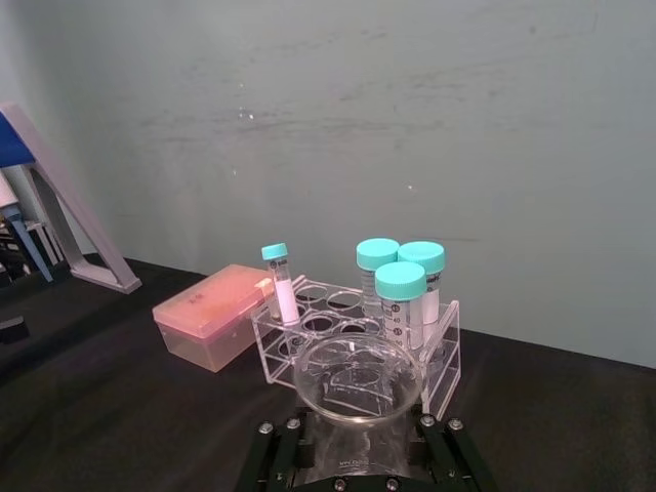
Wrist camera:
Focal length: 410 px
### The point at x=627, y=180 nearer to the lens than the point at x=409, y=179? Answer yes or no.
Yes

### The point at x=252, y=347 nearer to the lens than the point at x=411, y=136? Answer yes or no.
Yes

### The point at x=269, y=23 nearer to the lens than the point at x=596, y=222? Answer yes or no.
No

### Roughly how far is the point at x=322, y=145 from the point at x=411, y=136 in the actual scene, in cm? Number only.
17.2

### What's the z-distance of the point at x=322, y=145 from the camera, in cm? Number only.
73.8

